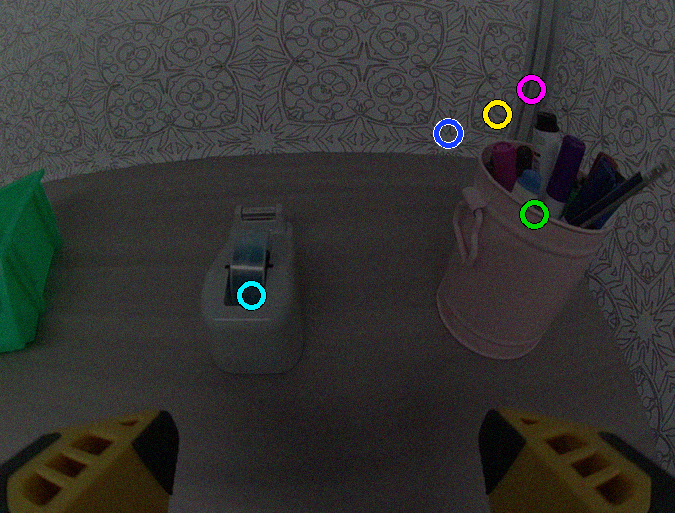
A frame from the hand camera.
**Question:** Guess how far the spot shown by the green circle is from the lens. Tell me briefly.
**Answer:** 0.155 m, roughly.

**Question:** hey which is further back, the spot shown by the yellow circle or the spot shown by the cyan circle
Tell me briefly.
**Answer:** The spot shown by the yellow circle is the farther one.

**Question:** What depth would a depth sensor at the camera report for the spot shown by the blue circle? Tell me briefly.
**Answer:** 0.447 m from the camera.

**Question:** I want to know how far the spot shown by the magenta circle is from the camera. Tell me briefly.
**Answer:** It's roughly 0.384 m from the lens.

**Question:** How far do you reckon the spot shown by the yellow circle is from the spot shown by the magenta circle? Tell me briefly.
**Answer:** About 0.068 m, straight-line.

